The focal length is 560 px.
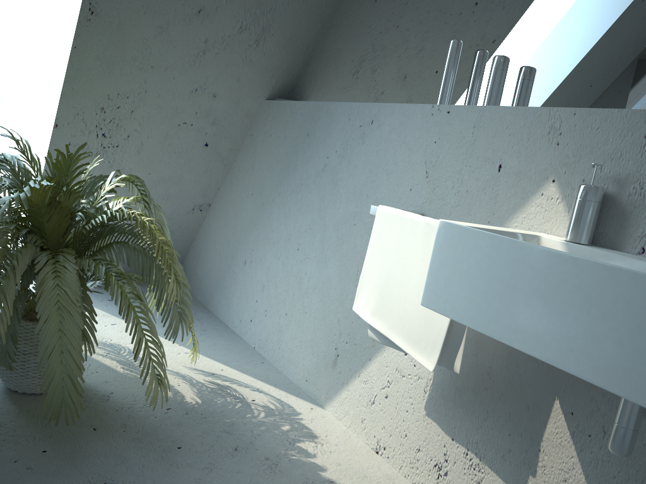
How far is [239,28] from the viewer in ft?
8.34

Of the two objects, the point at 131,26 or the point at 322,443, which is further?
the point at 131,26

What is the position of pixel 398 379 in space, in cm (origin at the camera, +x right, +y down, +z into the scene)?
(26, 47, 191)

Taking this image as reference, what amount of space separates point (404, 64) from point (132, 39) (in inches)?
46.4

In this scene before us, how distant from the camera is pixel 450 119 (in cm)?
181

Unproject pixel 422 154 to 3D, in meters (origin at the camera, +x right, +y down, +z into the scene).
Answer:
(0.34, -0.30, 1.90)

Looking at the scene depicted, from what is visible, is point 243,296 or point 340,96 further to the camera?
point 243,296

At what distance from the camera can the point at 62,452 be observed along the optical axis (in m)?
1.64

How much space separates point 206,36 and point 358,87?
73 cm

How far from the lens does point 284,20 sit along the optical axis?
2584 mm

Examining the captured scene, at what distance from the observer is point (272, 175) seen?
277cm

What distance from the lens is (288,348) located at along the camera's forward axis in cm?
252

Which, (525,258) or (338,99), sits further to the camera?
(338,99)

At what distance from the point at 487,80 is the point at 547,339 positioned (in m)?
1.10

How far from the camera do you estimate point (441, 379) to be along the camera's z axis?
5.75ft

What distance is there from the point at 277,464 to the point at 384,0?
6.05 feet

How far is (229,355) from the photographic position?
2635mm

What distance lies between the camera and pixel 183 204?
3288 millimetres

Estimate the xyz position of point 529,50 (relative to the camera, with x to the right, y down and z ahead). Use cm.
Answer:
(63, -59, 171)

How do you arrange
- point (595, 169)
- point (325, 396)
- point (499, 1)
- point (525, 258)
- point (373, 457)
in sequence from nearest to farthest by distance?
point (525, 258)
point (595, 169)
point (499, 1)
point (373, 457)
point (325, 396)

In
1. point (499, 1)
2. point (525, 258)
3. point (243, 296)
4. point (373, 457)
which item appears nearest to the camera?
point (525, 258)

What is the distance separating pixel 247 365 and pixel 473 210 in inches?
53.2

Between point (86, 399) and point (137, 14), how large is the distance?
1556 millimetres
